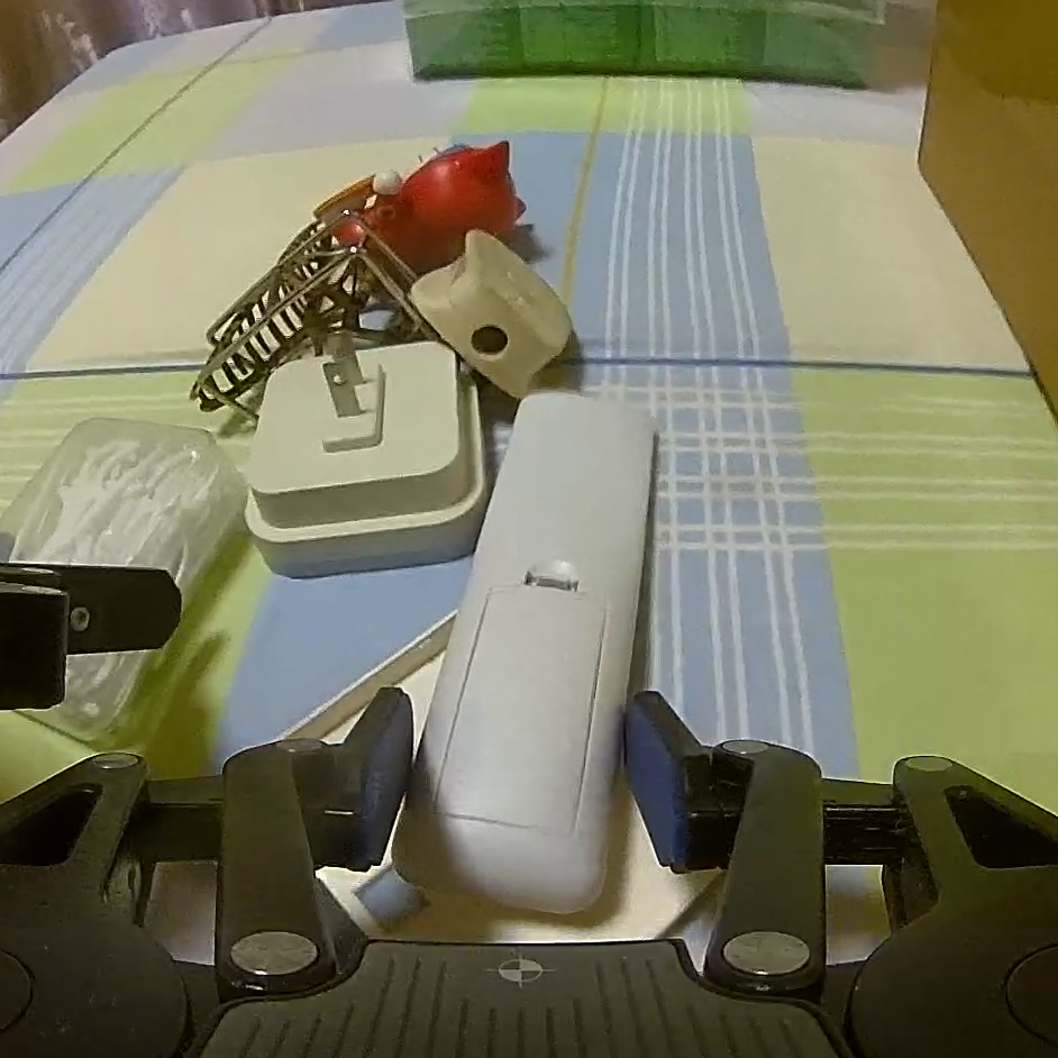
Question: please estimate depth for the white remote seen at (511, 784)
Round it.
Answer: Around 0.13 m.

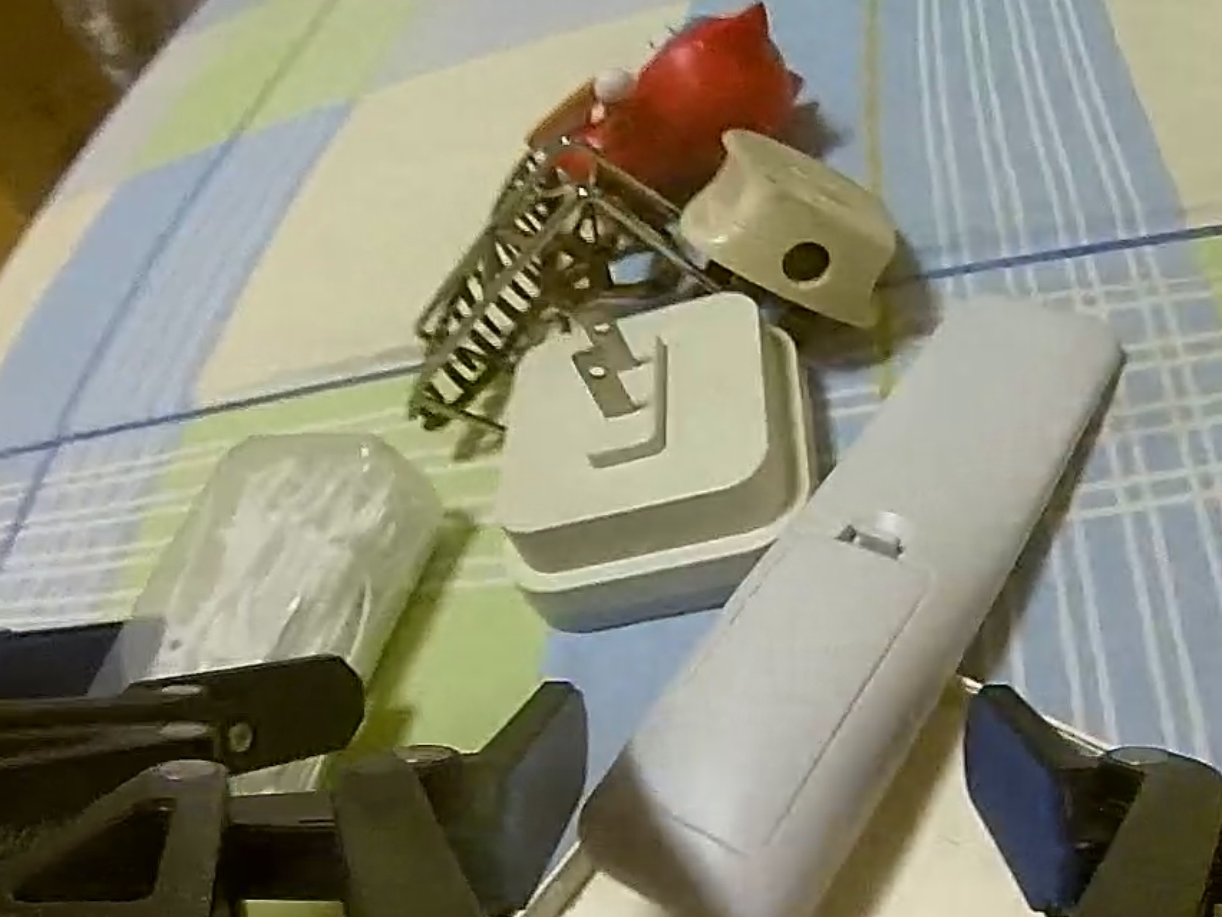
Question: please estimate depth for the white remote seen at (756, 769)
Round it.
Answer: Around 0.15 m.

